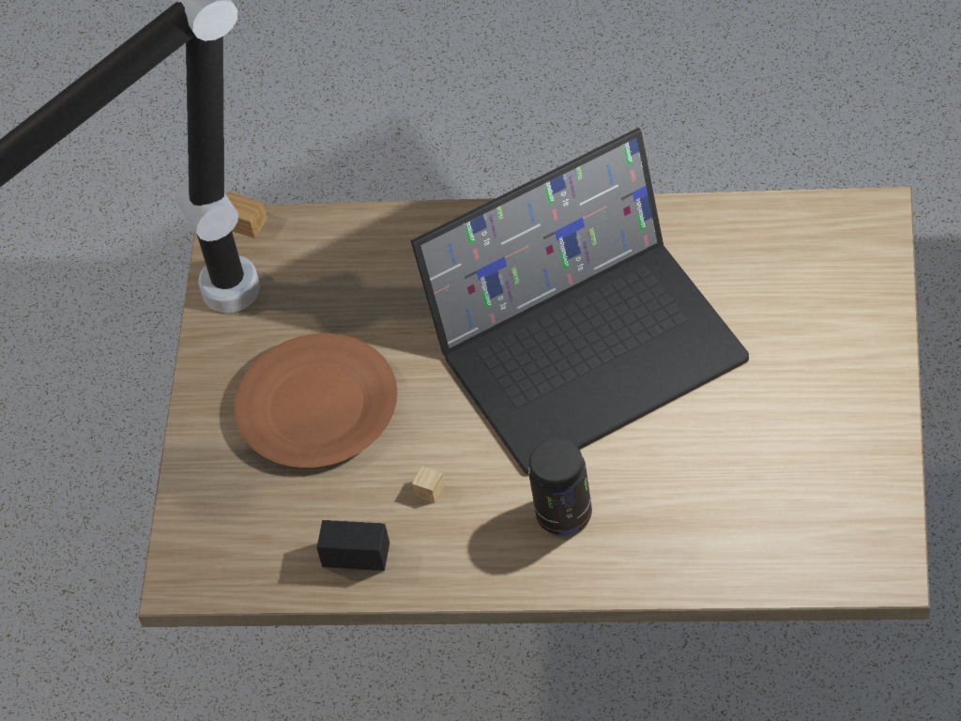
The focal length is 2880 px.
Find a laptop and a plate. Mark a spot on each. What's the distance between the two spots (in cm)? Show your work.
Laptop: pixel (571, 304), depth: about 388.0 cm
Plate: pixel (315, 400), depth: about 384.3 cm
Gap in the image plane: about 36.6 cm
Depth gap = 388.0 - 384.3 = 3.7 cm
Distance = sqrt(gap in the image plane^2 + depth gap^2) = sqrt(36.6^2 + 3.7^2) = 36.8 cm
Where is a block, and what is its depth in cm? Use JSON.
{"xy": [248, 214], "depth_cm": 400.6}
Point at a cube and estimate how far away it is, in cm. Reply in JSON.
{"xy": [428, 484], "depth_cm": 371.1}
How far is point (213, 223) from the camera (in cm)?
380.8
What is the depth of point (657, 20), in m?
5.12
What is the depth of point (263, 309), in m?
3.95
